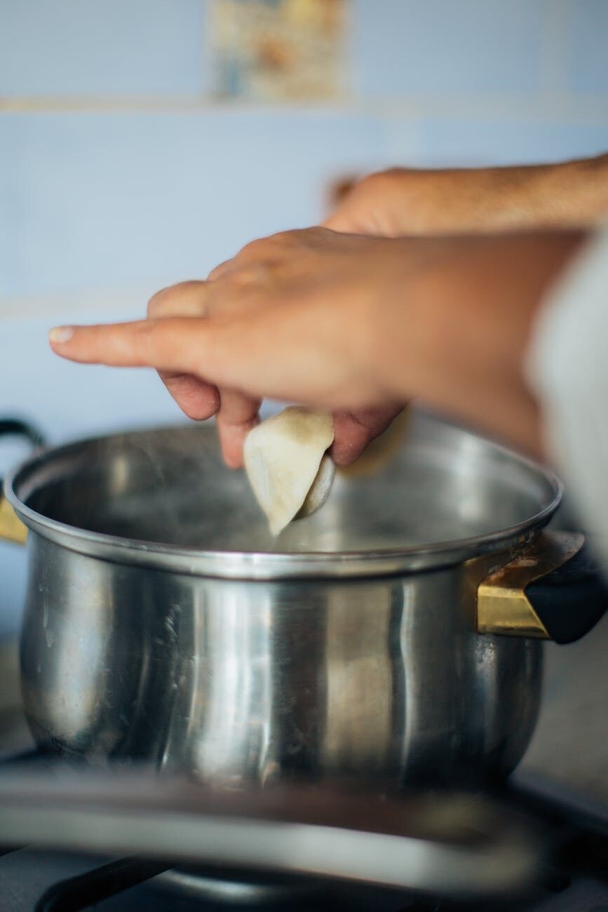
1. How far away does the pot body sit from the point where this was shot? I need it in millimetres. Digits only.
559
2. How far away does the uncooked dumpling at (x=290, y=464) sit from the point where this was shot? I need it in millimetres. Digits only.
641
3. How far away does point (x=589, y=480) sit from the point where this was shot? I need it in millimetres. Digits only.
447
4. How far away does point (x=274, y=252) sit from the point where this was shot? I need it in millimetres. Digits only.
588
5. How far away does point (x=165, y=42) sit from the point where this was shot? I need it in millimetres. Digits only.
836
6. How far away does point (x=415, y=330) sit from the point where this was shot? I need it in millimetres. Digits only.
475
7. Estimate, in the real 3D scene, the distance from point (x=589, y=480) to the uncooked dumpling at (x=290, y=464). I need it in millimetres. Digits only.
214
